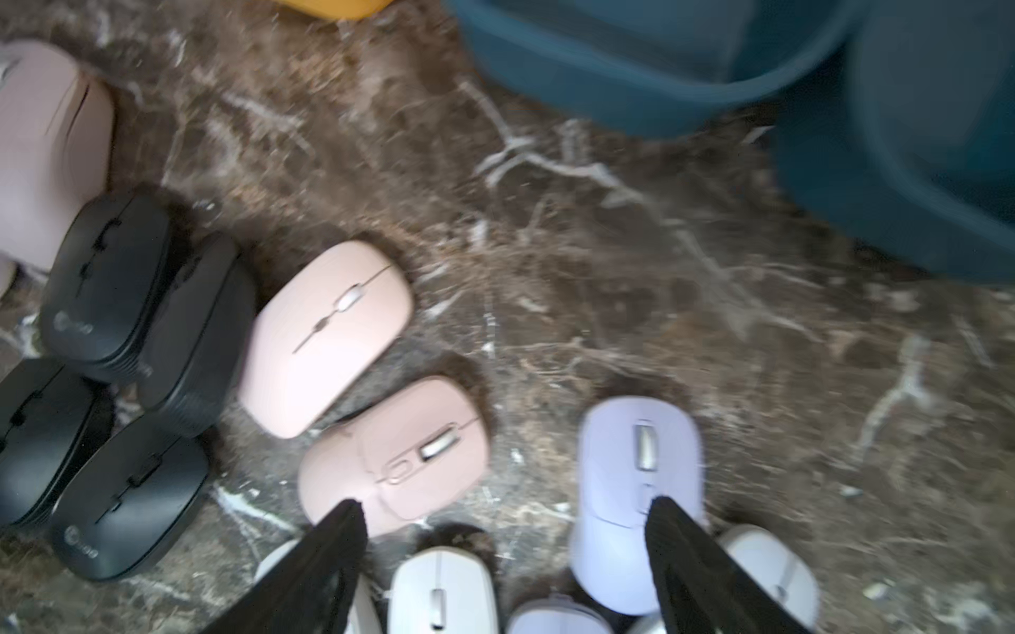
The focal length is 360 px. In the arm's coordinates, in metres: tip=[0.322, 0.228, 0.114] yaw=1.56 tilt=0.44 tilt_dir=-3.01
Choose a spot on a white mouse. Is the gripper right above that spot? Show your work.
White mouse: at (442, 584)
Where the gripper would land: (520, 405)
Gap right in the image ≈ -0.040 m
Gap up in the image ≈ -0.084 m
Image right, in the arm's axes = (cos(yaw), sin(yaw)) = (cos(1.56), sin(1.56)) = (0.011, 1.000)
Image up, in the arm's axes = (-sin(yaw), cos(yaw)) = (-1.000, 0.011)
Move = gap right × image right + gap up × image up = -0.040 × (0.011, 1.000) + (-0.084) × (-1.000, 0.011) = (0.084, -0.041) m
Target = tip + move = (0.322, 0.228) + (0.084, -0.041) = (0.406, 0.187) m
Length of the move = √(0.084² + (-0.041)²) = 0.093 m
Lined up (within 0.02 m)? 0.093 ≥ 0.02, so no
